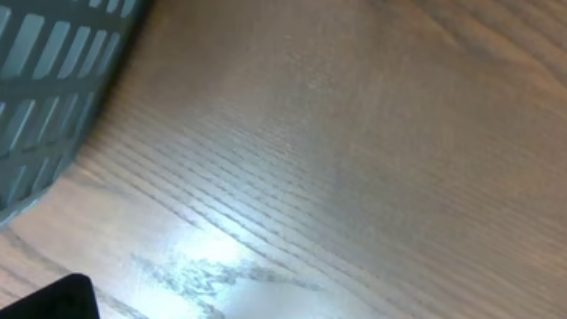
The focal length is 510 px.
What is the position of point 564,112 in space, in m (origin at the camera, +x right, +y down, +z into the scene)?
(0.186, -0.030, 0.315)

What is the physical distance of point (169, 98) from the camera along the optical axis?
0.341 metres

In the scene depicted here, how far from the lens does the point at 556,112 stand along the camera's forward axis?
31.6 cm

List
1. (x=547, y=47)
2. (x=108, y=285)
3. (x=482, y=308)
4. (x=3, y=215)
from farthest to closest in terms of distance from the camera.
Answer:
(x=108, y=285) > (x=482, y=308) > (x=547, y=47) > (x=3, y=215)

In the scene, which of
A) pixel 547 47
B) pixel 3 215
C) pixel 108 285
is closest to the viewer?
pixel 3 215

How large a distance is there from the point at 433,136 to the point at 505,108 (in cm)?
5.1

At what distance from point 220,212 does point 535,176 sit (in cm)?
21.1

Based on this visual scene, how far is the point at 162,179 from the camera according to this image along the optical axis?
0.349 meters

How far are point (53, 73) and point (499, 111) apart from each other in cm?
25.9

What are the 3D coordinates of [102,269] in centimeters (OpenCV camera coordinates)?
(-12.1, 7.4, 36.2)

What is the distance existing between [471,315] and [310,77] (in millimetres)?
194

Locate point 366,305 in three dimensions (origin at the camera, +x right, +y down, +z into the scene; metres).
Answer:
(0.057, 0.099, 0.346)

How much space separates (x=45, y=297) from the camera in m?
0.088

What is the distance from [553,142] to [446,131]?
7.2cm

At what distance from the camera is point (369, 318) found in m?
0.346

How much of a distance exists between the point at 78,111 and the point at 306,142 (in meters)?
0.137

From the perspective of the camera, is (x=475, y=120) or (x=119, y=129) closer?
(x=475, y=120)

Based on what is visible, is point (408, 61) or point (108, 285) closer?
point (408, 61)

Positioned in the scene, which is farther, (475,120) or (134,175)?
(134,175)

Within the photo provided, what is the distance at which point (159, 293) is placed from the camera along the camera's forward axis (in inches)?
14.16

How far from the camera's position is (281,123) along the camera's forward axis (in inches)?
13.22

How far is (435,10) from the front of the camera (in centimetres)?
31.6

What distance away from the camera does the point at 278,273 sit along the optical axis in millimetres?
349
